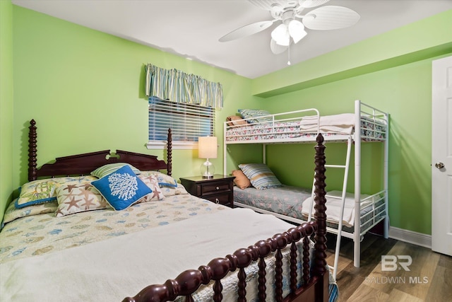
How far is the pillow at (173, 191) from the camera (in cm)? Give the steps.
Endpoints: (161, 191), (184, 188)
True size ≈ 25.3 cm
Size in the image = √((184 - 161)² + (191 - 188)²) = 23 px
Focal length ≈ 210 px
Depth = focal length · true size / size in the image = 210 · 25.3 / 23 = 231.0 cm
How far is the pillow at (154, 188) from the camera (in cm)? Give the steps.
Endpoints: (151, 174), (151, 201)
True size ≈ 25.6 cm
Size in the image = 201 - 174 = 27 px
Depth = focal length · true size / size in the image = 210 · 25.6 / 27 = 199.1 cm
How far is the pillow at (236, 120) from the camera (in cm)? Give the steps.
Endpoints: (226, 123), (246, 121)
True size ≈ 32.7 cm
Size in the image = √((246 - 226)² + (123 - 121)²) = 20 px
Depth = focal length · true size / size in the image = 210 · 32.7 / 20 = 343.4 cm
